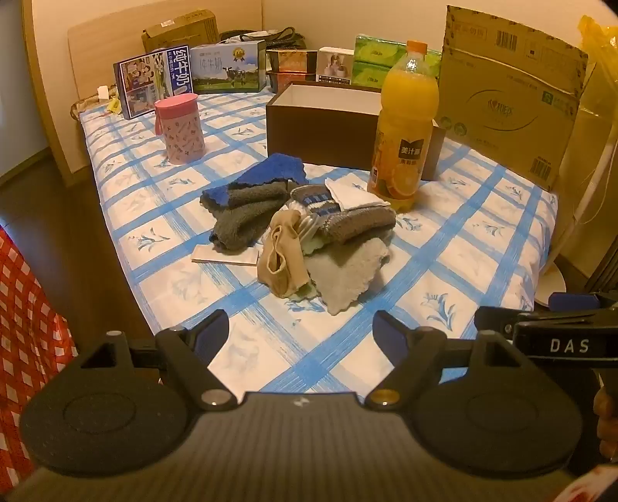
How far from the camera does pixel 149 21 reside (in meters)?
1.12

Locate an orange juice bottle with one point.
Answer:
(405, 131)

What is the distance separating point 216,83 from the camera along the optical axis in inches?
37.60

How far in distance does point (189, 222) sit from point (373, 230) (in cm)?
27.4

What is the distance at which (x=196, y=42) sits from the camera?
48.89 inches

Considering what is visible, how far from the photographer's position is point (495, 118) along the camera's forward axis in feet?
1.89

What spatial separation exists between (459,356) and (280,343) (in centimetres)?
23.1

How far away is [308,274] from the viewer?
1.071 feet

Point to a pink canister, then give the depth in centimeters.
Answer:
[181, 127], 51.1 centimeters

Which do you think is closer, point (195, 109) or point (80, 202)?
point (195, 109)

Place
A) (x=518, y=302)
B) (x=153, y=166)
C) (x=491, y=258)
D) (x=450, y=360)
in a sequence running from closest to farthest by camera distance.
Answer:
(x=450, y=360) < (x=518, y=302) < (x=491, y=258) < (x=153, y=166)

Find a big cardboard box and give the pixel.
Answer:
[510,96]

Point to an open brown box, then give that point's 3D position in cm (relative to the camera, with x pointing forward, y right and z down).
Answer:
(320, 131), at (50.5, 3.5, -20.9)

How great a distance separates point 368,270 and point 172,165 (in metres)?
0.47

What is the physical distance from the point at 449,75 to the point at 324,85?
0.35m

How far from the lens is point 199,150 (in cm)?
56.8

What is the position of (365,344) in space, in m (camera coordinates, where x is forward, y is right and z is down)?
(0.288, 0.068, 0.106)

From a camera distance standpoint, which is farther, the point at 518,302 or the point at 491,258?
the point at 491,258

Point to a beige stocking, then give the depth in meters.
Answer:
[282, 255], 0.326 meters

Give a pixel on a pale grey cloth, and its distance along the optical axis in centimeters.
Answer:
(347,274), 33.3 centimeters

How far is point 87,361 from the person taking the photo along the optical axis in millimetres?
62

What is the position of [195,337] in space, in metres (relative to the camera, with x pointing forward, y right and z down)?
(0.096, -0.038, 0.034)

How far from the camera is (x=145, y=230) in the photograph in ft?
1.33
